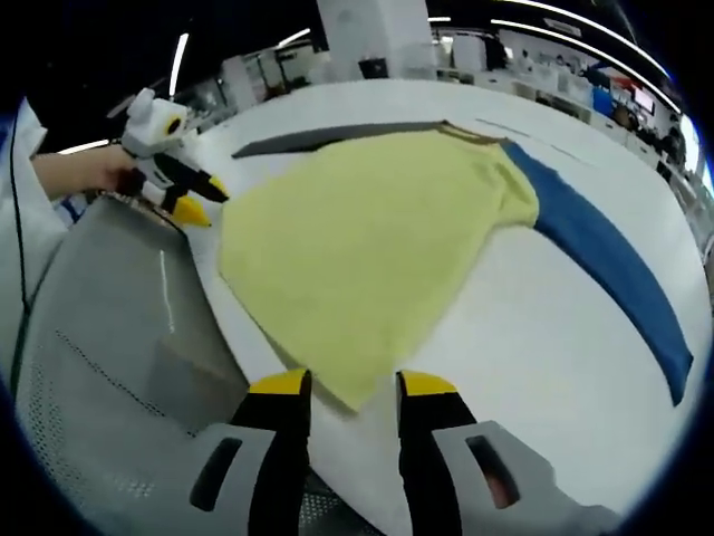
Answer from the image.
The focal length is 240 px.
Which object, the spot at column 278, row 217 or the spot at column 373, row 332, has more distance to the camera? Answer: The spot at column 278, row 217.
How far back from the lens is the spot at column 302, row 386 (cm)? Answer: 9.1 centimetres.
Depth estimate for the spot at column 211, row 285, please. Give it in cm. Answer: 20.5 centimetres.
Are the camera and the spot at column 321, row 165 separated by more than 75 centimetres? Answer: No.
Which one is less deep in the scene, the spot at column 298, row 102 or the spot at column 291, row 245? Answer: The spot at column 291, row 245.
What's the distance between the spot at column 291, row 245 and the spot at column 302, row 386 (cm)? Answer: 14.6 centimetres.
